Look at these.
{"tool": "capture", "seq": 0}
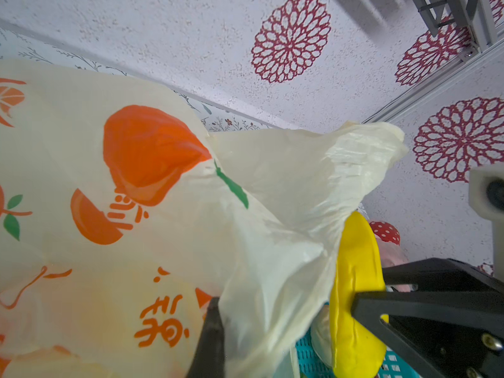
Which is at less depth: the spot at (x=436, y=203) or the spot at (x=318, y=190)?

the spot at (x=318, y=190)

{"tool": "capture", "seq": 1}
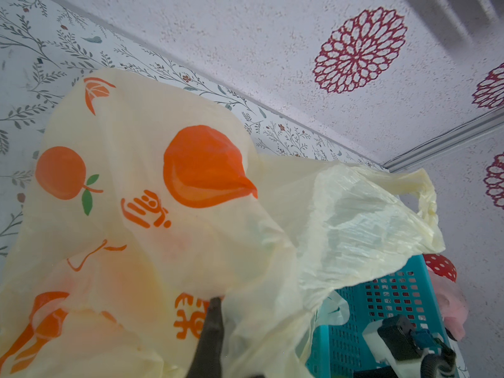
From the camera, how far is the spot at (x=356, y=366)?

362 millimetres

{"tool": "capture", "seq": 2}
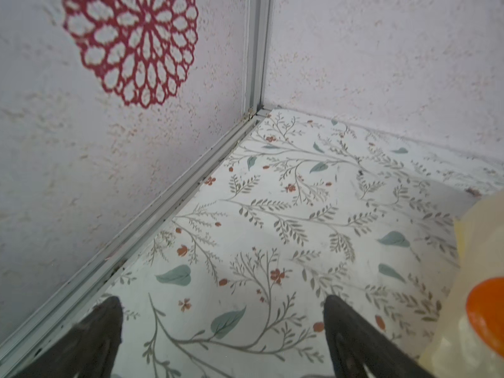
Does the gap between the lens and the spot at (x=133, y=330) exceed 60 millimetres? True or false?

true

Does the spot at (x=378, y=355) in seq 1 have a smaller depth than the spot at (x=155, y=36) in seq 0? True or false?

true

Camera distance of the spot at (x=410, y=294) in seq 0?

135 millimetres

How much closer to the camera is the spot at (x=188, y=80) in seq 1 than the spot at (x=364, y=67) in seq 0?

189 millimetres

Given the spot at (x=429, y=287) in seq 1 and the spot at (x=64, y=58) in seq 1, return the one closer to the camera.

the spot at (x=64, y=58) in seq 1

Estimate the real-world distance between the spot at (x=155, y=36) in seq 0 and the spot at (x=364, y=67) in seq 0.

512 millimetres

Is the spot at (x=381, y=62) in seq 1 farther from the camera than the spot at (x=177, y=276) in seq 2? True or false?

true

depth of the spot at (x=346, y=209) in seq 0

110 millimetres

